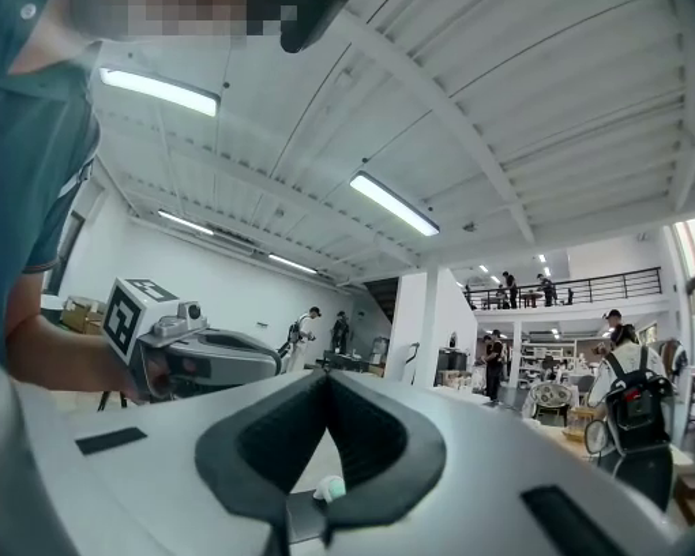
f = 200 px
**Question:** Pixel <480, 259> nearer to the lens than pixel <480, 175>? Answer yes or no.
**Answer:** No.

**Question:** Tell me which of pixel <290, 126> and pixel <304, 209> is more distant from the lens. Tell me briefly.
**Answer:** As for pixel <290, 126> and pixel <304, 209>, the farther away is pixel <304, 209>.

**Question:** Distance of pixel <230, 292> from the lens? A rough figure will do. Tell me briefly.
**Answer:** The depth of pixel <230, 292> is 4.1 m.

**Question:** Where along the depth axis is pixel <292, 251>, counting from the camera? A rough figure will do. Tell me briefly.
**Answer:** Pixel <292, 251> is at a depth of 4.0 m.

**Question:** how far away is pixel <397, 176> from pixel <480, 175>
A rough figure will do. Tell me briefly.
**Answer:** Pixel <480, 175> and pixel <397, 176> sit about 0.8 m from each other.

